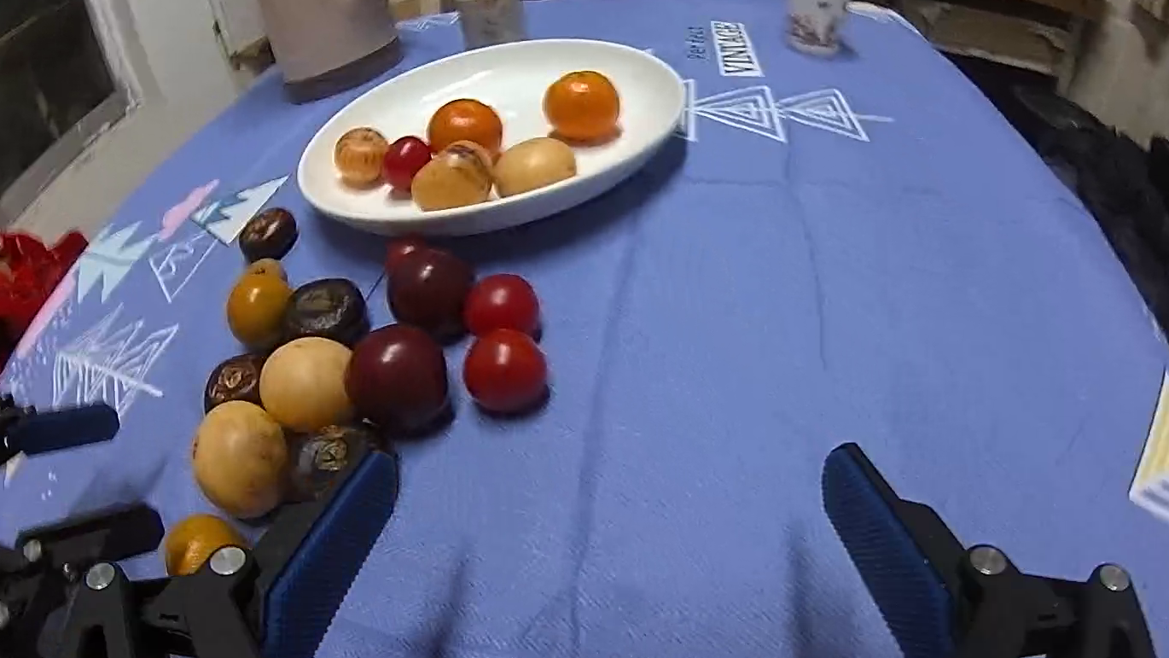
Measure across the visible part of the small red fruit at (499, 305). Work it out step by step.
Real size ≈ 3.0 cm
Opposite edges: (465, 305), (538, 305)
Size in pixels = 538 - 465 = 73 px
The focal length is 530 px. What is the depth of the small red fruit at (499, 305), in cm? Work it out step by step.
Distance = focal length · real size / size in pixels = 530 · 3.0 / 73 = 21.8 cm
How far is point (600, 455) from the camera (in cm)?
17.9
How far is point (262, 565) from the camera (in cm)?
6.4
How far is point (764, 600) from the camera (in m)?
0.135
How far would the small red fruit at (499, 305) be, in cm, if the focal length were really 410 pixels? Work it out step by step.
Distance = focal length · real size / size in pixels = 410 · 3.0 / 73 = 16.8 cm
